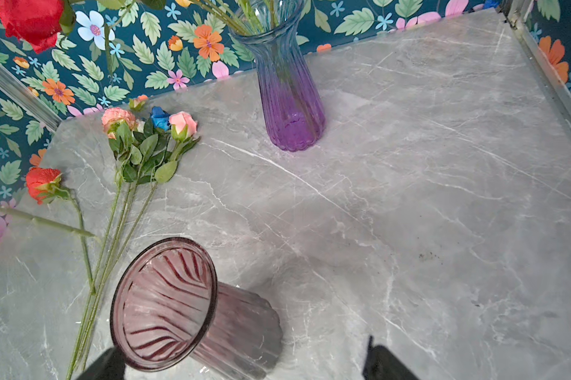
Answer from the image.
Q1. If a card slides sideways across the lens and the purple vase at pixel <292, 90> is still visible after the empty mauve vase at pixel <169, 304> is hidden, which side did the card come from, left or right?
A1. Left

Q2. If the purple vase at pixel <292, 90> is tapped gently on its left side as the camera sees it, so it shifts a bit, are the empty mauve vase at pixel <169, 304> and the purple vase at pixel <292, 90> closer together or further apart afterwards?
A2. Further apart

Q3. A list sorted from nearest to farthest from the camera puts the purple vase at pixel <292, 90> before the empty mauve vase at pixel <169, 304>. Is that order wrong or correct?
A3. Wrong

